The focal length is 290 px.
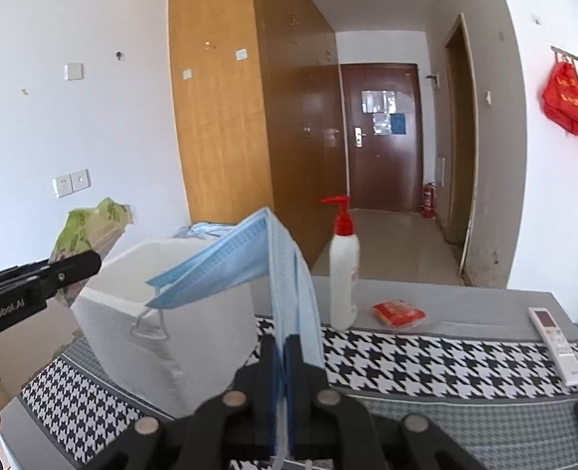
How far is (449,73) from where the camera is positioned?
2.013 m

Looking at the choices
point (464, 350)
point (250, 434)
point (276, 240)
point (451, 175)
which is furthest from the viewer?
point (451, 175)

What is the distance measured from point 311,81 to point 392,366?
92.34 inches

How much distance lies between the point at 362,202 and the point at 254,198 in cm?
260.3

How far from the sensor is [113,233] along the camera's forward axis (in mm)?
191

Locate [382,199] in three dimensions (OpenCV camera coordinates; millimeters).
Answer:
(1279, -501, 3730)

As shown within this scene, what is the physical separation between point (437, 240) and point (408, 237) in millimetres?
314

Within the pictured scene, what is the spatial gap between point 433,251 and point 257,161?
1.861 meters

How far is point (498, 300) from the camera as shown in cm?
42.5

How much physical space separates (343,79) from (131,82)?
116.08 inches

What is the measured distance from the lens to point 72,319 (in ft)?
3.093

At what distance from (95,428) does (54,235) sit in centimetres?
99.7

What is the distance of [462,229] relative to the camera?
2433mm

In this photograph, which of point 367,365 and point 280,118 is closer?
point 367,365

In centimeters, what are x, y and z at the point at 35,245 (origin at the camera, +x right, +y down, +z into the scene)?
(-99.4, 0.3, 79.0)

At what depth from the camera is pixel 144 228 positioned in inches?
54.05

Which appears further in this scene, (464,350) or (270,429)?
(464,350)

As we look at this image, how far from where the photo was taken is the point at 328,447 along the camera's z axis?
57mm

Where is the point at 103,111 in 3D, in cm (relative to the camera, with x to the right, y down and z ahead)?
(-86.3, -62.2, 105.0)

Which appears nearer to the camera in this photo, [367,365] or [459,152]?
[367,365]

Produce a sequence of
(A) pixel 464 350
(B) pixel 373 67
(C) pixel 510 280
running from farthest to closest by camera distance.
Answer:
(B) pixel 373 67 > (C) pixel 510 280 > (A) pixel 464 350

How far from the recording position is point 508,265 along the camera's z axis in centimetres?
110.1

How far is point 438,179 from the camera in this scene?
3.064 m
